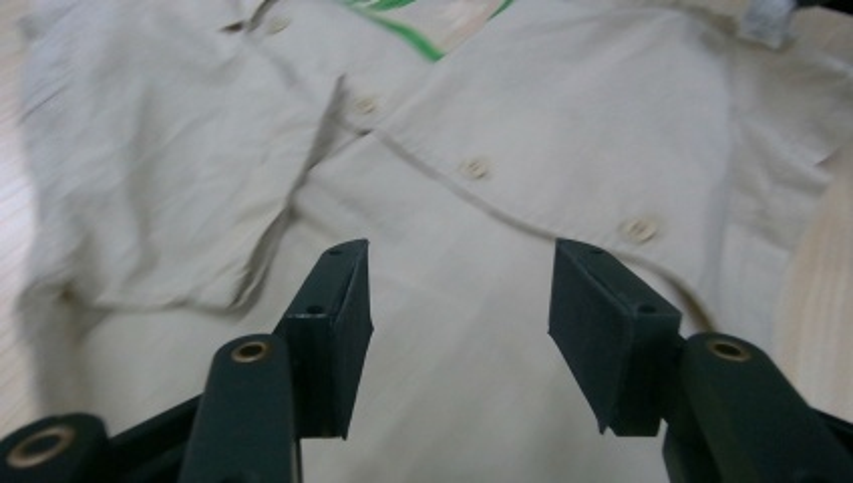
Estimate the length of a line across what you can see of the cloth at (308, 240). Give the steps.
Real span: about 33.7 cm
Edges: (39, 240), (795, 240)
Span in pixels = 795 - 39 = 756 px
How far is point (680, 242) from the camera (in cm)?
19.1
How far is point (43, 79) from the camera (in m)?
0.247
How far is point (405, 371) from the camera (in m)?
0.161
